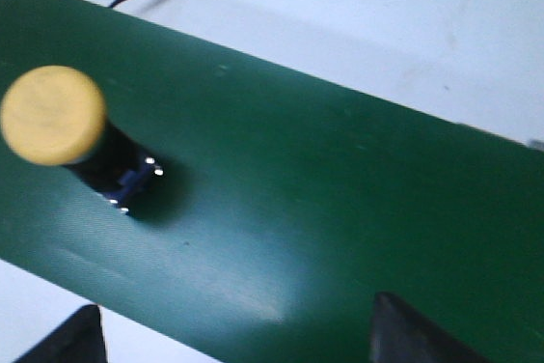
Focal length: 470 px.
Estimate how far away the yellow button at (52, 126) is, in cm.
16.8
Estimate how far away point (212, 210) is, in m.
0.23
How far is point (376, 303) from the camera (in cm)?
11.0
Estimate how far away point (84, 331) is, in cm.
9.8
